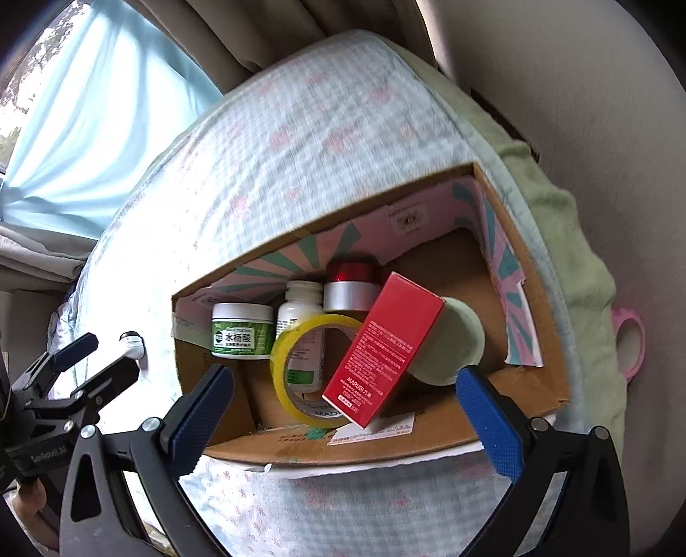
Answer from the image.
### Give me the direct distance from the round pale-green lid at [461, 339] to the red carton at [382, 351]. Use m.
The distance is about 0.065 m.

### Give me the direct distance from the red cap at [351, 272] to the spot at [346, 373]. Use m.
The distance is about 0.089 m.

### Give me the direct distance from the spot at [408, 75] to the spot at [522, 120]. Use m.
The distance is about 0.258 m.

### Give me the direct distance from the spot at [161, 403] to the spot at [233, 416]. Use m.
The distance is about 0.255 m.

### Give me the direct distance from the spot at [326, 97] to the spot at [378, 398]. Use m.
The distance is about 0.422 m.

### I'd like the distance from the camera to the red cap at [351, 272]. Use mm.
About 225 mm from the camera.

